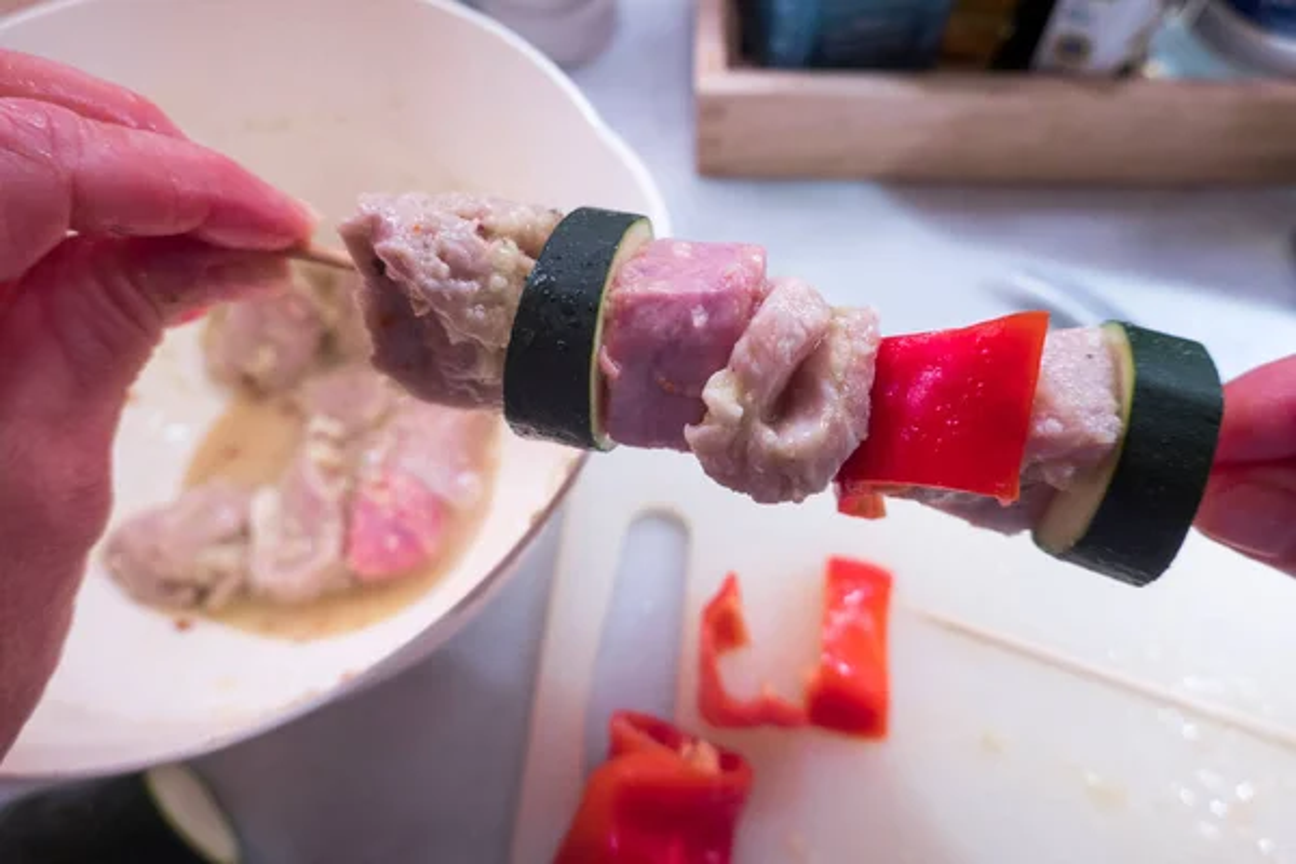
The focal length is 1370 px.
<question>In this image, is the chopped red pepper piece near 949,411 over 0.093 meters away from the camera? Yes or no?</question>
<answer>Yes</answer>
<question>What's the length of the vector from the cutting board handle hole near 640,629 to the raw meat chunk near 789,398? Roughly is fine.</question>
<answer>0.12 meters</answer>
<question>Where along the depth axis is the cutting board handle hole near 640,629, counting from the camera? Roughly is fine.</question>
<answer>0.34 meters</answer>
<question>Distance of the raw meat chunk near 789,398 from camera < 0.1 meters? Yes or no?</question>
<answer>No</answer>
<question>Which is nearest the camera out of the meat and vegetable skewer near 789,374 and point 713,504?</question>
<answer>The meat and vegetable skewer near 789,374</answer>
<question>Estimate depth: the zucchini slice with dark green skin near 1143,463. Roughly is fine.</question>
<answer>0.23 meters</answer>
